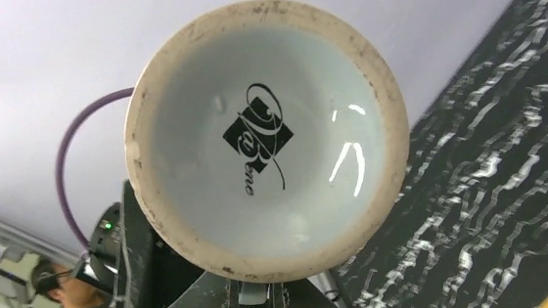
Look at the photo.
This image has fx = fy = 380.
I'm wondering whether the white bowl is less wide than 0.11 metres. Write 1 for yes and 0 for no. 1
